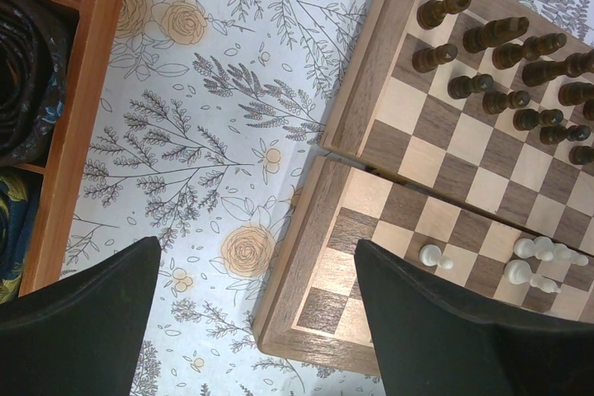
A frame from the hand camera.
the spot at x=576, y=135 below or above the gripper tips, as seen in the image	above
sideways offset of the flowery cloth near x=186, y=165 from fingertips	5 centimeters to the left
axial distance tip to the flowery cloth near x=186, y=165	9 centimeters
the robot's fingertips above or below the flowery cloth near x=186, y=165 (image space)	below
